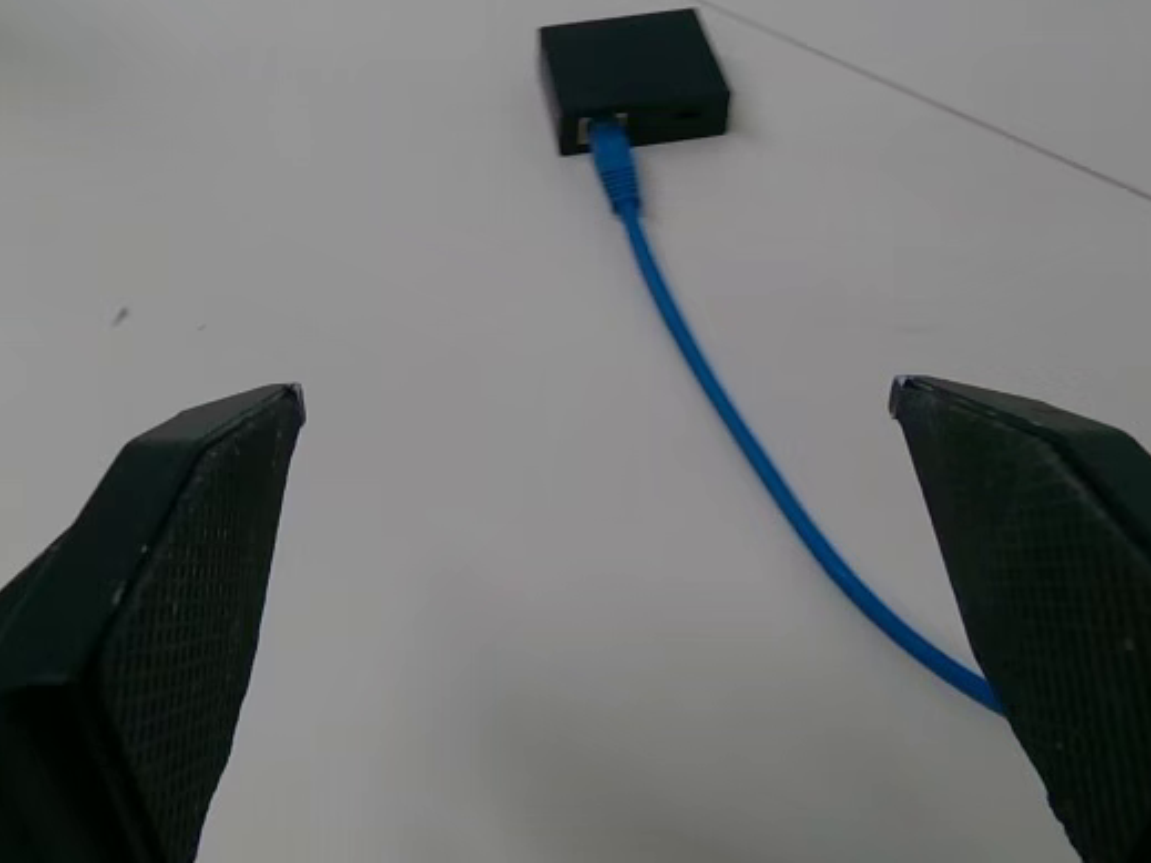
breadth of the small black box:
0.055 m.
